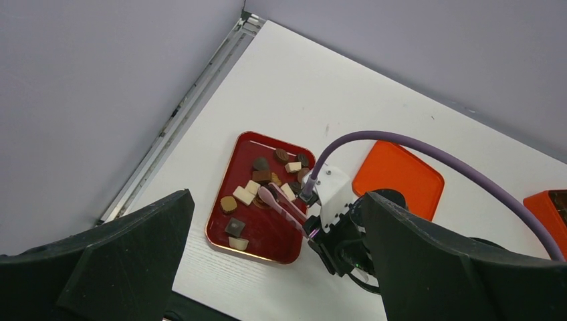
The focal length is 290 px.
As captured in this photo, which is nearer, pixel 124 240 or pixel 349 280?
pixel 124 240

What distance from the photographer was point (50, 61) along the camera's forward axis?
296mm

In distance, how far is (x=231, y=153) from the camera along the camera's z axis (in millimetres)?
586

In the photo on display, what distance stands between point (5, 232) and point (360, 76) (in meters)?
0.768

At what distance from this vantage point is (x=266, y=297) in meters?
0.476

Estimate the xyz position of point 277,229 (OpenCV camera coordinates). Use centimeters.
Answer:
(-1.9, 12.0, 53.3)

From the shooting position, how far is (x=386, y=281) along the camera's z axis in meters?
0.113

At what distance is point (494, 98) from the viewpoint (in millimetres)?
791

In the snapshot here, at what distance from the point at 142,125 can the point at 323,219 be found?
39.0cm

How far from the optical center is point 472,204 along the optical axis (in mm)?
679

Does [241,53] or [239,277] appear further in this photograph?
[241,53]

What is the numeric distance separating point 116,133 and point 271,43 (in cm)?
46.6

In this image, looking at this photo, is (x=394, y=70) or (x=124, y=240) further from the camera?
(x=394, y=70)

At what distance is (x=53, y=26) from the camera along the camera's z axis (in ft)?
0.928

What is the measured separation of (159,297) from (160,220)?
0.030m

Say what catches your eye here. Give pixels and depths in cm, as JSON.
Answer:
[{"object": "tray", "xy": [267, 235], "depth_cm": 52.3}]

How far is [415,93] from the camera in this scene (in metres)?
0.818

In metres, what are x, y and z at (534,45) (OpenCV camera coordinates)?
(0.562, -0.268, 0.653)
